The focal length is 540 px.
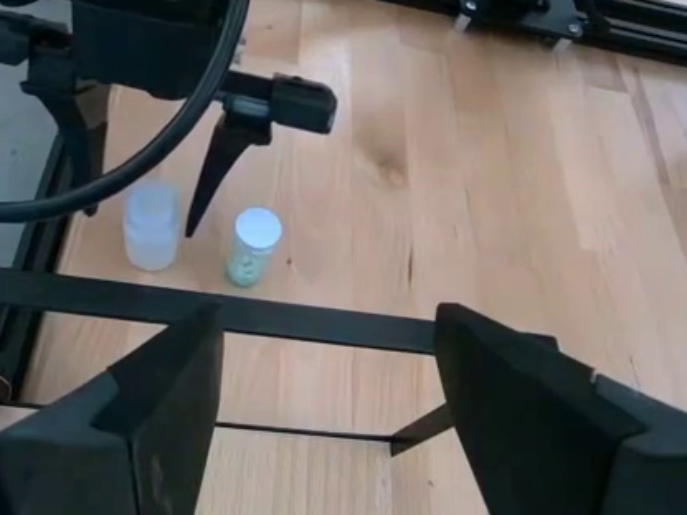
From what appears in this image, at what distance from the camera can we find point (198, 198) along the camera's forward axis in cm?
29.1

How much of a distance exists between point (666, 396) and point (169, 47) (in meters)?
0.401

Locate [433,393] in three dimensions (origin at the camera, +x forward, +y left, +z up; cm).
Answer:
(35.6, -5.6, -8.7)

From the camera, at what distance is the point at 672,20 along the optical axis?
62.4 centimetres

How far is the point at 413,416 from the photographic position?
344mm

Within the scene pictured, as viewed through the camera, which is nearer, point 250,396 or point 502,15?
point 250,396

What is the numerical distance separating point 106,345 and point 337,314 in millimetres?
207

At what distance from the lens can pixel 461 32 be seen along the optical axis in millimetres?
534

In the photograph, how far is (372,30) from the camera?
501mm

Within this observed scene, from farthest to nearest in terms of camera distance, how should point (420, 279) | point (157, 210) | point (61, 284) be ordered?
point (420, 279) > point (157, 210) > point (61, 284)

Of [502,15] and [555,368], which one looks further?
[502,15]

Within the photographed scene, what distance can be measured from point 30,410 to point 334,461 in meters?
0.150

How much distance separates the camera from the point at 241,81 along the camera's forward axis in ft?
0.896

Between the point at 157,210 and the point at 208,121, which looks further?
the point at 208,121

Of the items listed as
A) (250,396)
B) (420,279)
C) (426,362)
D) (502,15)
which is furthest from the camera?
(502,15)

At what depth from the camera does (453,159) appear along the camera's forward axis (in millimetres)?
455

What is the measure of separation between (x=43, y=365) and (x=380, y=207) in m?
0.255

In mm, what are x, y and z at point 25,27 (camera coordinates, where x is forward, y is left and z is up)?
(231, 150, 109)

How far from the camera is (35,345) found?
11.52 inches

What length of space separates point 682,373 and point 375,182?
26.1 cm

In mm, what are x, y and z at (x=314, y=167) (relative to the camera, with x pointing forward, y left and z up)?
(411, 23, 69)

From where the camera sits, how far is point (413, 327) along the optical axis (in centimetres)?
16.2

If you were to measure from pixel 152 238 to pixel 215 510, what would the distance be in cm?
15.0
